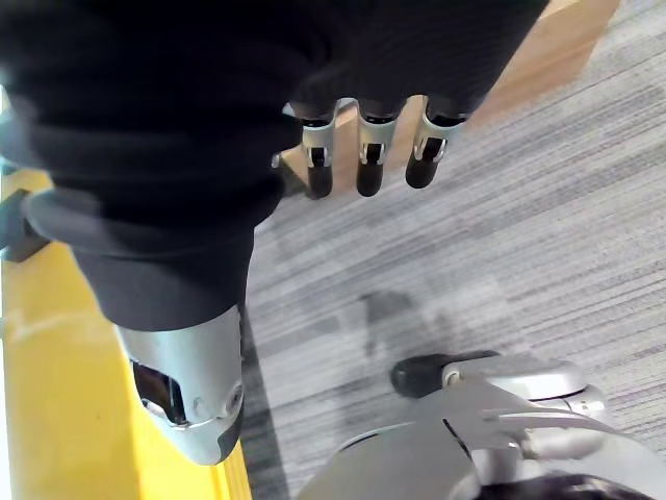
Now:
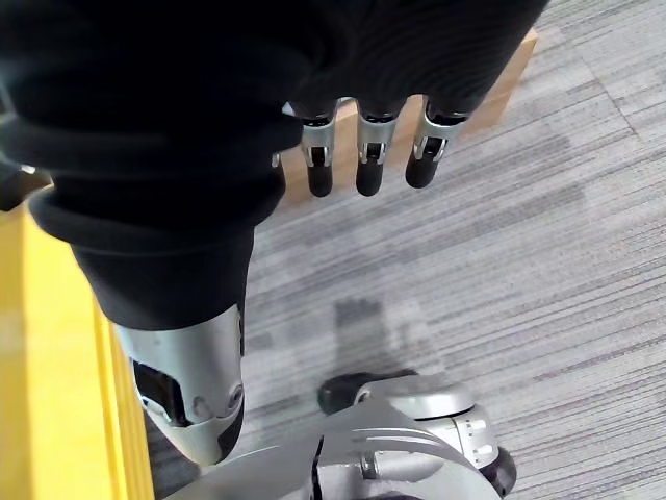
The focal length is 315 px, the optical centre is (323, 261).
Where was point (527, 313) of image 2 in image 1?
[624, 284]
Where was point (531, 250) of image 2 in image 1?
[626, 215]
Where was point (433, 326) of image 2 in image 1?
[514, 303]
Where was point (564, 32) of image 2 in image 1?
out of view
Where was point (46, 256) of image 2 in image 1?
hidden
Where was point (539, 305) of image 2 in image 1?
[638, 276]
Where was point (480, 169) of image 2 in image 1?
[560, 129]
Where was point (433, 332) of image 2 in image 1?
[515, 310]
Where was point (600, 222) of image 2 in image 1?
out of view
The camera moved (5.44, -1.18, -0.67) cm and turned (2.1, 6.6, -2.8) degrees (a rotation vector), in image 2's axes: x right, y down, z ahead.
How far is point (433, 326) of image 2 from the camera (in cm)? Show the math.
Same point in image 1: (514, 303)
Lens distortion: small
Corrected for the turn = (514, 303) rotated by (-2.1, -6.6, 2.8) degrees = (466, 320)
Shift in x = 466 − 433 = 33 px
Pixels from centre = 466 − 323 = 143 px
Depth = (focal length × move right − pixels from centre × move ahead) ÷ shift = (315 × 5.44 − 143 × (-0.67)) ÷ 33 = (1713.6 − (-95.81)) ÷ 33 = 1809.41 ÷ 33 = 54.8 cm
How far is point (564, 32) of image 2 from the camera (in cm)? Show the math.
Same point in image 1: out of view, so can't triangulate
Estimated depth ≈ 62.0 cm
